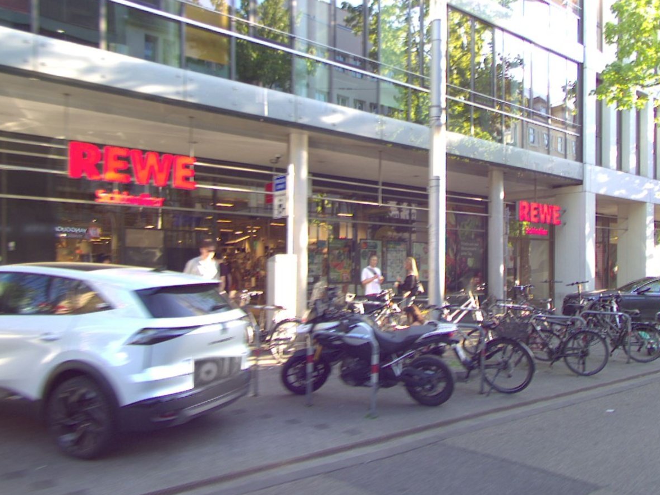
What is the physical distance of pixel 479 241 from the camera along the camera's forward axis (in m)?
19.2

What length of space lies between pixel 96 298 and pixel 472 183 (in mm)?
13892

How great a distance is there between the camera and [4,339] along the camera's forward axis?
5.13 metres

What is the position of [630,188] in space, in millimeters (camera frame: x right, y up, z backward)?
(10036, 1886, -18122)

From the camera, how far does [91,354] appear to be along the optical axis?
4.75 meters

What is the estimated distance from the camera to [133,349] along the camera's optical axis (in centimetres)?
467

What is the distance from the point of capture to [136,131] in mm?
11025

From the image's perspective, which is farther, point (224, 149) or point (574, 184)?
point (574, 184)

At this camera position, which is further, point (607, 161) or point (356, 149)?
point (607, 161)

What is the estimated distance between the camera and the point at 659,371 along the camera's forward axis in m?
8.71

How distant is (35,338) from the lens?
16.4ft

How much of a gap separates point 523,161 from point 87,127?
10523 millimetres

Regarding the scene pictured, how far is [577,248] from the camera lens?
1678 cm

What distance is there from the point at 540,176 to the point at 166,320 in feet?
49.8

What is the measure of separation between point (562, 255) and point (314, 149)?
9.32 metres

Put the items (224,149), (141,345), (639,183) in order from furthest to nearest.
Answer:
1. (639,183)
2. (224,149)
3. (141,345)

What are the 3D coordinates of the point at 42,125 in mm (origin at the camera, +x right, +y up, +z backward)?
(-5286, 2158, -10696)

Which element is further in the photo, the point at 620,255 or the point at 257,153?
the point at 620,255

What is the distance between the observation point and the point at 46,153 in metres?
11.4

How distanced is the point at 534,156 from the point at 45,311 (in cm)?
1317

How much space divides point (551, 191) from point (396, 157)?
22.4 ft

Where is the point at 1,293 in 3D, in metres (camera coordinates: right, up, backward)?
(-2.99, -0.41, -5.25)

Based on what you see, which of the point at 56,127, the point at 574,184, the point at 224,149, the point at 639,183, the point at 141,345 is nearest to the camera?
the point at 141,345
